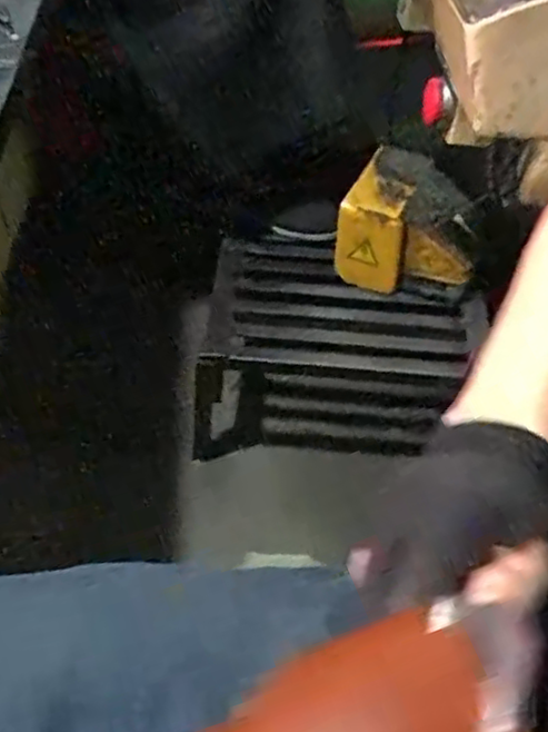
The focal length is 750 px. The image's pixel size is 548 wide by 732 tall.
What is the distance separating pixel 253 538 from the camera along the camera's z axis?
4.371 feet

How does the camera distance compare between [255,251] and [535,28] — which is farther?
[255,251]

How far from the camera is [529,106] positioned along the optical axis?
828 mm

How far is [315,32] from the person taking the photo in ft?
4.822

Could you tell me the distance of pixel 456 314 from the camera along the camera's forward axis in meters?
1.256

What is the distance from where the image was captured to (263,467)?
131.6cm

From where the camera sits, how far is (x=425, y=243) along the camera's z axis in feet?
4.050

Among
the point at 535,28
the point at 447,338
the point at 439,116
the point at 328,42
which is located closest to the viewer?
the point at 535,28

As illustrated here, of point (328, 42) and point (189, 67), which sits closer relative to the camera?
point (189, 67)

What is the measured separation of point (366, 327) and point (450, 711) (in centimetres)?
103.5

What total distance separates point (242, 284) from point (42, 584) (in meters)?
0.912

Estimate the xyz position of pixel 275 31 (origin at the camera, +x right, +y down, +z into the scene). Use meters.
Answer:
(0.002, -0.618, 1.369)

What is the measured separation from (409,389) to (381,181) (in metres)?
0.362

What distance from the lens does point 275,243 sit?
131.9 centimetres

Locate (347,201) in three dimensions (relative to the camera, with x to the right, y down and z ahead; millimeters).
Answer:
(117, -263, 1199)

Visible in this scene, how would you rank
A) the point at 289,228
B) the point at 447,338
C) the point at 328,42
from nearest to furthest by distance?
the point at 447,338 → the point at 289,228 → the point at 328,42

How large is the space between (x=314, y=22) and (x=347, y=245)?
51.3cm

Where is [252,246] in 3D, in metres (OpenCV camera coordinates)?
(-0.037, -0.209, 1.303)

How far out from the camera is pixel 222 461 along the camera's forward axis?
128.4 centimetres

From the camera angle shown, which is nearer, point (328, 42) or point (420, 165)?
point (420, 165)

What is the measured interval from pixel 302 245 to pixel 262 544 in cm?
53.7

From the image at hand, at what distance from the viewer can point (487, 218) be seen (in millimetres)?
1262

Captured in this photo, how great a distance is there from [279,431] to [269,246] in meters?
0.325
